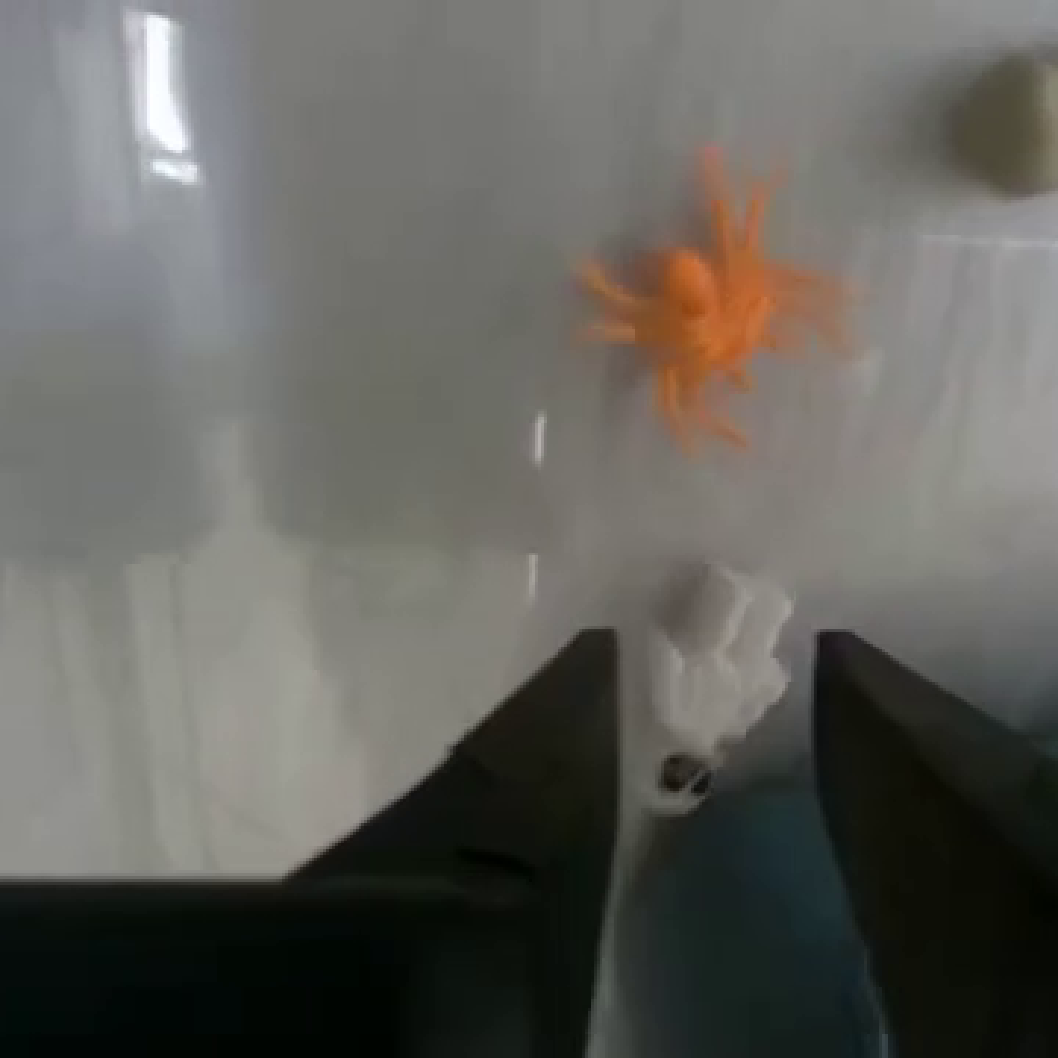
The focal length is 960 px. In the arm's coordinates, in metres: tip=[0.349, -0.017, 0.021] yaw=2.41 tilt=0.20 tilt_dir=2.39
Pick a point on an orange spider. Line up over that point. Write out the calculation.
Orange spider: pixel (700, 310)
Spot straight below the gripper: (685, 596)
Offset right in the image ≈ 0.001 m
Offset up in the image ≈ 0.040 m
Image right, in the arm's axes = (cos(yaw), sin(yaw)) = (cos(2.41), sin(2.41)) = (-0.744, 0.668)
Image up, in the arm's axes = (-sin(yaw), cos(yaw)) = (-0.668, -0.744)
Move = offset right × image right + offset up × image up = 0.001 × (-0.744, 0.668) + 0.040 × (-0.668, -0.744) = (-0.027, -0.029) m
Goal = tip + move = (0.349, -0.017) + (-0.027, -0.029) = (0.322, -0.046) m
Distance to move = √((-0.027)² + (-0.029)²) = 0.040 m
Lined up before the move (within 0.02 m)? 0.040 ≥ 0.02, so no
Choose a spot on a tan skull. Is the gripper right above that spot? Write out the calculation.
Tan skull: pixel (1050, 110)
Spot straight below the gripper: (685, 596)
Offset right in the image ≈ 0.039 m
Offset up in the image ≈ 0.062 m
Image right, in the arm's axes = (cos(yaw), sin(yaw)) = (cos(2.41), sin(2.41)) = (-0.744, 0.668)
Image up, in the arm's axes = (-sin(yaw), cos(yaw)) = (-0.668, -0.744)
Move = offset right × image right + offset up × image up = 0.039 × (-0.744, 0.668) + 0.062 × (-0.668, -0.744) = (-0.070, -0.020) m
Goal = tip + move = (0.349, -0.017) + (-0.070, -0.020) = (0.279, -0.037) m
Distance to move = √((-0.070)² + (-0.020)²) = 0.073 m
Lined up (within 0.02 m)? 0.073 ≥ 0.02, so no
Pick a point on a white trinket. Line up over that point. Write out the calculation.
White trinket: pixel (712, 653)
Spot straight below the gripper: (685, 596)
Offset right in the image ≈ 0.004 m
Offset up in the image ≈ -0.009 m
Image right, in the arm's axes = (cos(yaw), sin(yaw)) = (cos(2.41), sin(2.41)) = (-0.744, 0.668)
Image up, in the arm's axes = (-sin(yaw), cos(yaw)) = (-0.668, -0.744)
Move = offset right × image right + offset up × image up = 0.004 × (-0.744, 0.668) + (-0.009) × (-0.668, -0.744) = (0.003, 0.009) m
Goal = tip + move = (0.349, -0.017) + (0.003, 0.009) = (0.352, -0.008) m
Distance to move = √(0.003² + 0.009²) = 0.009 m
Lined up before the move (within 0.02 m)? 0.009 < 0.02, so yes
